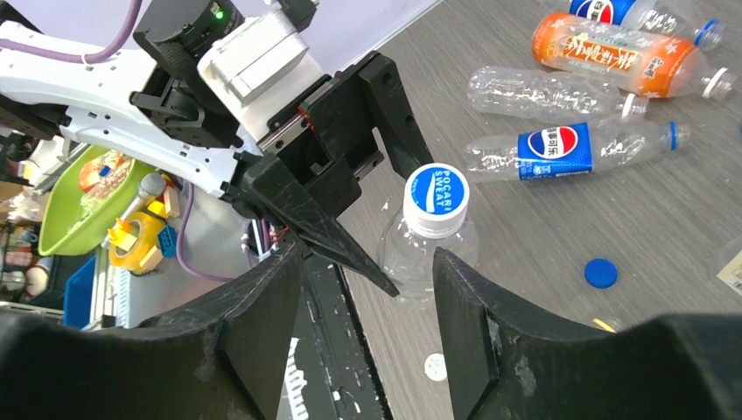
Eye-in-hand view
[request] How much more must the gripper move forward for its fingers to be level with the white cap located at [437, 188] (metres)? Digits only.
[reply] 0.036
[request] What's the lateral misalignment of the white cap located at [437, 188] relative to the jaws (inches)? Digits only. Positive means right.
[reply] 1.3
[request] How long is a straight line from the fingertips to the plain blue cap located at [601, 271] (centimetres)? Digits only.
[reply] 34.6
